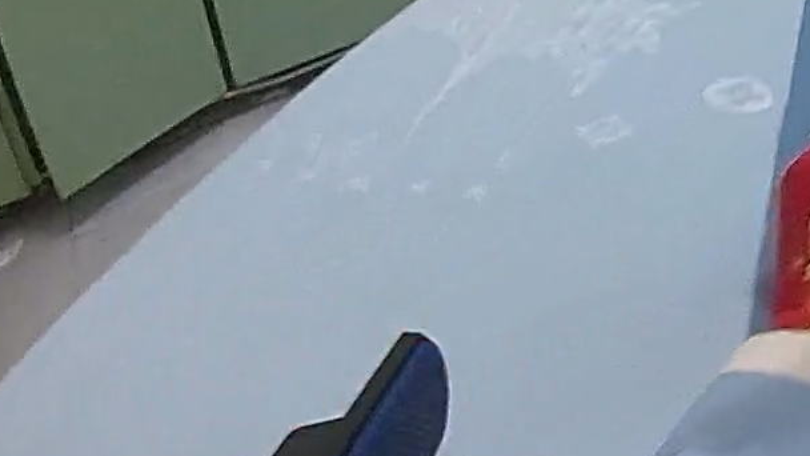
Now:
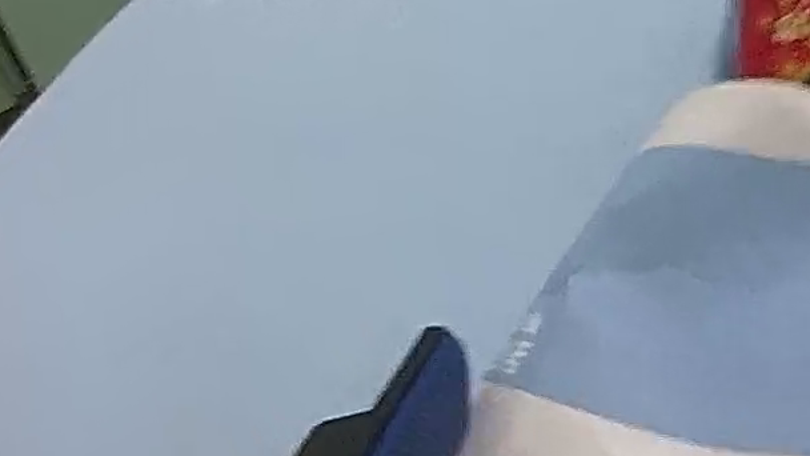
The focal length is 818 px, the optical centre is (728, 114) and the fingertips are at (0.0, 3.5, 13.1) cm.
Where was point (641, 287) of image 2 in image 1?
out of view
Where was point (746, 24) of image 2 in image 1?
[783, 260]
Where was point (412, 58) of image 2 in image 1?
[496, 261]
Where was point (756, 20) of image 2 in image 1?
[791, 261]
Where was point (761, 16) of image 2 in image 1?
[795, 259]
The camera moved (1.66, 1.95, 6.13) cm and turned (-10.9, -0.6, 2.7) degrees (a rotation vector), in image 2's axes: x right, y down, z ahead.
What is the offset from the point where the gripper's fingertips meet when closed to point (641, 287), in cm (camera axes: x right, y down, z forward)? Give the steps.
Match in image 1: out of view, so can't triangulate
Estimated depth ≈ 11.8 cm
Right of the camera = (x − centre x) × depth / focal length = (641 − 728) × 11.8 / 818 = -1.3 cm
Down from the camera = (y − centre y) × depth / focal length = (287 − 114) × 11.8 / 818 = 2.5 cm
Offset = (right, down, depth) − fingertips = (-1.3, 2.5, 11.8) − (0.0, 3.5, 13.1) = (-1.3, -1.0, -1.3) cm
Between the fingers? maybe
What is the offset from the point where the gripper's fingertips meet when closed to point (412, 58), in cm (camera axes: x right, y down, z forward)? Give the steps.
Match in image 1: (496, 261)
Lens distortion: too large to triangulate
Estimated depth ≈ 23.2 cm
Right of the camera ≈ -9.5 cm
Down from the camera ≈ -1.7 cm
Offset = (right, down, depth) − fingertips = (-9.5, -1.7, 23.2) − (0.0, 3.5, 13.1) = (-9.5, -5.2, 10.1) cm
Between the fingers? no
